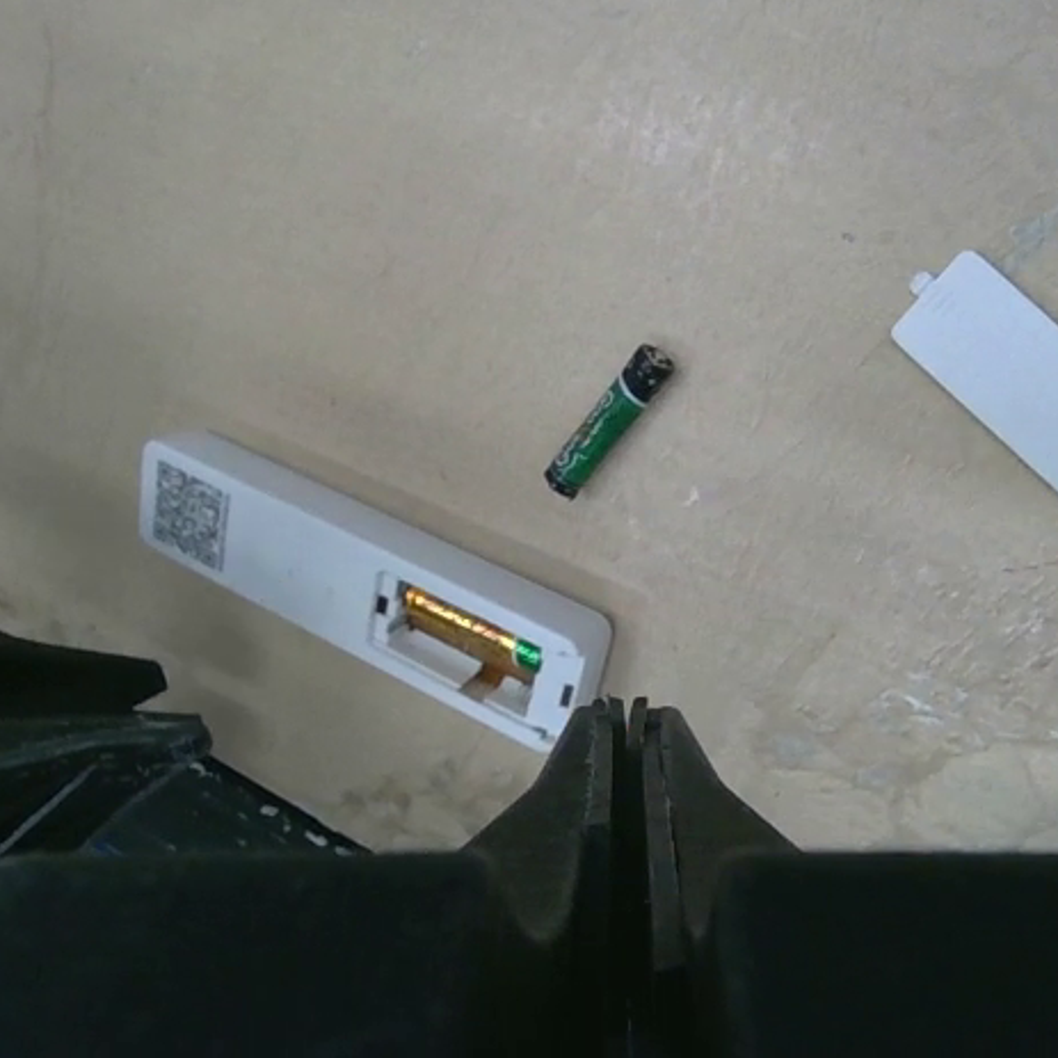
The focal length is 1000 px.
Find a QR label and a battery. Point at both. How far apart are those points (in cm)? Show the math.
QR label: pixel (193, 503), depth ≈ 28.4 cm
Battery: pixel (643, 378), depth ≈ 23.0 cm
Offset across the image ≈ 13.2 cm
Depth offset = 28.4 − 23.0 = 5.4 cm
Straight-line distance = √(offset across the image² + depth offset²) = √(13.2² + 5.4²) = 14.3 cm
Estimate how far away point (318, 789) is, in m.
0.324
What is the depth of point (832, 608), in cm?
23.4
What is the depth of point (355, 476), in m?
0.283
